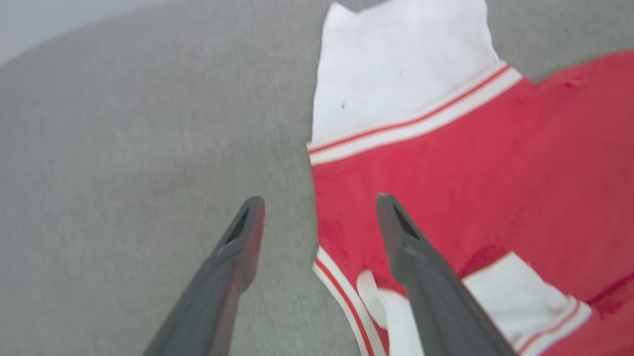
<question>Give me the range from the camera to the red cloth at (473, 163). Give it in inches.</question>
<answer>roughly 8.5 in</answer>
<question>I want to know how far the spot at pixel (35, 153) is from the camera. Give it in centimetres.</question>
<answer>roughly 26.0 cm</answer>
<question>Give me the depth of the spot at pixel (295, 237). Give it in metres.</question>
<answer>roughly 0.219 m</answer>
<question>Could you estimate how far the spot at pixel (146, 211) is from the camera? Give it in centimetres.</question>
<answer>roughly 23.4 cm</answer>
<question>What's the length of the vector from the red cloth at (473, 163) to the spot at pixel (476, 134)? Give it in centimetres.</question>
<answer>roughly 2.4 cm</answer>
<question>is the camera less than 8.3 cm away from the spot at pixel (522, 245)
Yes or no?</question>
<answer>no</answer>
